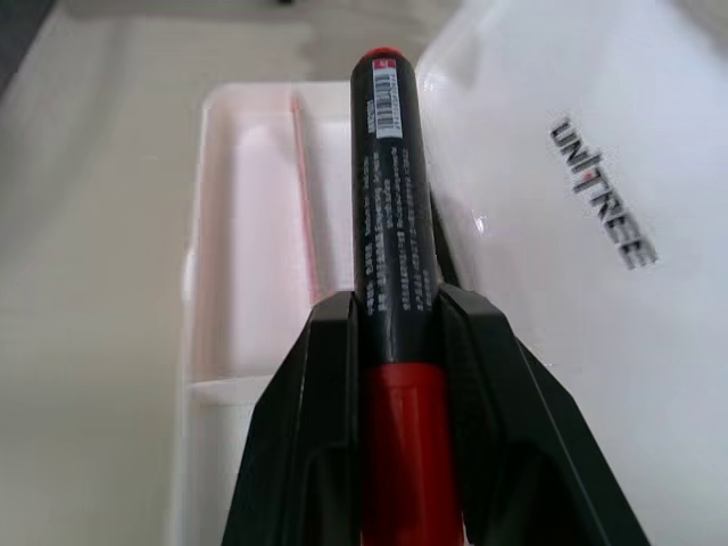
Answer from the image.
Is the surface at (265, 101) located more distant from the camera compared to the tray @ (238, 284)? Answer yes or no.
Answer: Yes.
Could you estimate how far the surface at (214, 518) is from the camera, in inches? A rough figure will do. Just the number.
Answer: 5
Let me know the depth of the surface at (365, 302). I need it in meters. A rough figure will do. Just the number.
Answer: 0.09
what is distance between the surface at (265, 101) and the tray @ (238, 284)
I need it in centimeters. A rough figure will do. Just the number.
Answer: 10
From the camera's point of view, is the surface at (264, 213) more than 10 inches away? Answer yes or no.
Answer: No.
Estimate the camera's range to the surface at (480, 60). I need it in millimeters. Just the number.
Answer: 170
